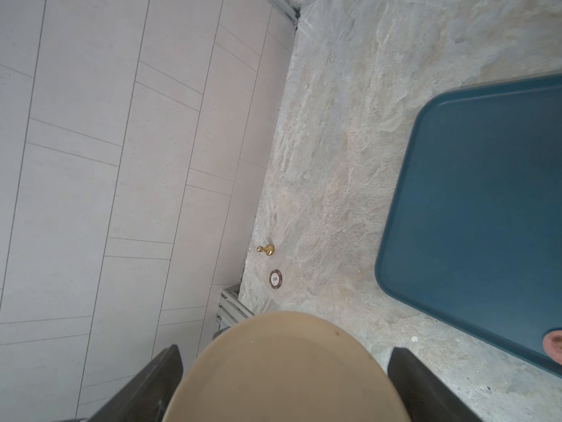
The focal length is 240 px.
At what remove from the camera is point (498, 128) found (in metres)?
0.282

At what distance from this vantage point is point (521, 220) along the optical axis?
0.253 m

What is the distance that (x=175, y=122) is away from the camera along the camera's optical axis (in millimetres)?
537

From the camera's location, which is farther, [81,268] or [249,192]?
[249,192]

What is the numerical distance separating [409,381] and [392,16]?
0.513 m

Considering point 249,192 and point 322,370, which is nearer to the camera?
point 322,370

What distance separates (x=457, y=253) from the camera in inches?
11.44

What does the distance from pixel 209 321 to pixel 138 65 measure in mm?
597

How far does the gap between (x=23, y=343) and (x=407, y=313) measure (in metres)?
0.675

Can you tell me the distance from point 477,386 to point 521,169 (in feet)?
0.767

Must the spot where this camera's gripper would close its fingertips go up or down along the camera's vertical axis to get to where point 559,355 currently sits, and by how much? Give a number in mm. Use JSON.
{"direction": "down", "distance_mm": 72}

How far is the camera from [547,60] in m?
0.263

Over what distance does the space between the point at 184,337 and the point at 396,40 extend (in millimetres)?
770

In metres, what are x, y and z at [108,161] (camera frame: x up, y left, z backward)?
(0.089, 0.339, -0.475)

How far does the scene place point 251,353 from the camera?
0.083 m

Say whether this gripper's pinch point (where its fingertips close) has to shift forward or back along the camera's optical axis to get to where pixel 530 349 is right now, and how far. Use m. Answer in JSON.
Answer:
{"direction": "forward", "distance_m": 0.140}

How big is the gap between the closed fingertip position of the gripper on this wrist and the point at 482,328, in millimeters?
294

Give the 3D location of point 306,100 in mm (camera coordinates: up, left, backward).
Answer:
(230, -58, -547)

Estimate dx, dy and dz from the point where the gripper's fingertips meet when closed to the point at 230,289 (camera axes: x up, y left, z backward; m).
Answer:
(-0.160, 0.148, -0.587)

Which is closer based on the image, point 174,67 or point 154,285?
point 174,67

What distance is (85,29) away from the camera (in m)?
0.429

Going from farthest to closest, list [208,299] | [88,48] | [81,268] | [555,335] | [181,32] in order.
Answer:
[208,299], [181,32], [81,268], [88,48], [555,335]

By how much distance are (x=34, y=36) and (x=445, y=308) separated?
2.339 feet

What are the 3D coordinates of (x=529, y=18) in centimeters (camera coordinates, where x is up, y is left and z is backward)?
(20.5, -28.6, -28.1)

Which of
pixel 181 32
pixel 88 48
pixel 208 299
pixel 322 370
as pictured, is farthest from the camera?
pixel 208 299

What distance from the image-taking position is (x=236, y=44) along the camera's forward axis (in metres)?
0.590

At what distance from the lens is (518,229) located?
0.830 feet
